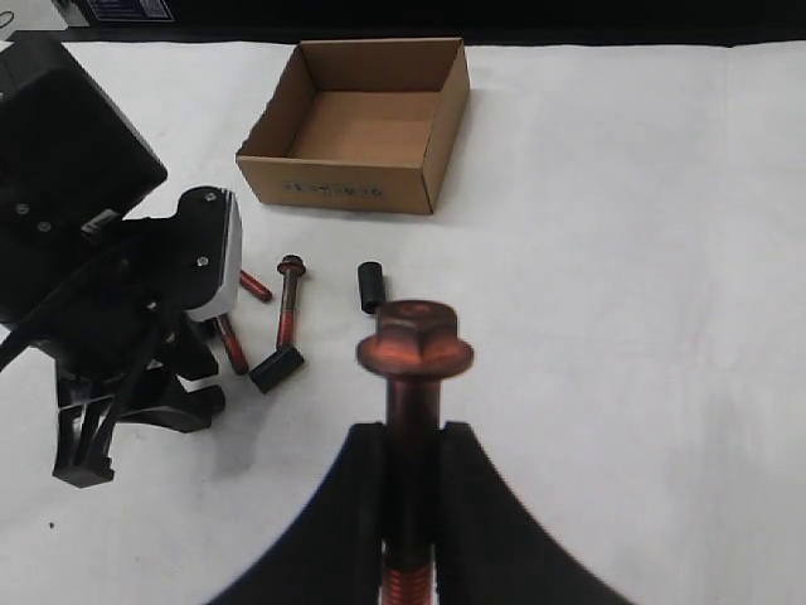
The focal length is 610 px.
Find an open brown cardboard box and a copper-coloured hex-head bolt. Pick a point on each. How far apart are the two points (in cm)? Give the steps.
Open brown cardboard box: pixel (335, 189), depth: about 46.5 cm
Copper-coloured hex-head bolt: pixel (414, 358), depth: about 9.4 cm
Gap across the image: about 9.6 cm
Depth gap = 46.5 - 9.4 = 37.1 cm
Total distance = sqrt(gap across the image^2 + depth gap^2) = sqrt(9.6^2 + 37.1^2) = 38.3 cm
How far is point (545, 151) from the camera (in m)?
0.48
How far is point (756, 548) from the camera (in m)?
0.30
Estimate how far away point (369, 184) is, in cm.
45.0
